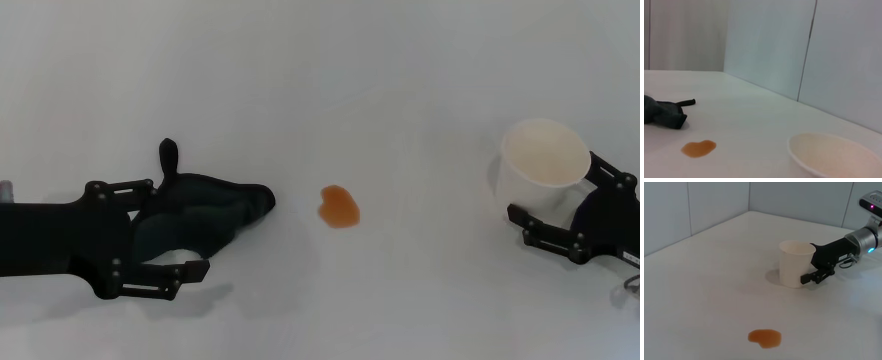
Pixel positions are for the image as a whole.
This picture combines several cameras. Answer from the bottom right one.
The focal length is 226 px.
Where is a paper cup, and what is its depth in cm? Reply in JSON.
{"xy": [794, 263], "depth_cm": 42.0}
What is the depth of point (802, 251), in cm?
45.6
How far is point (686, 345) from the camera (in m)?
0.312
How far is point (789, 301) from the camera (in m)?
0.421
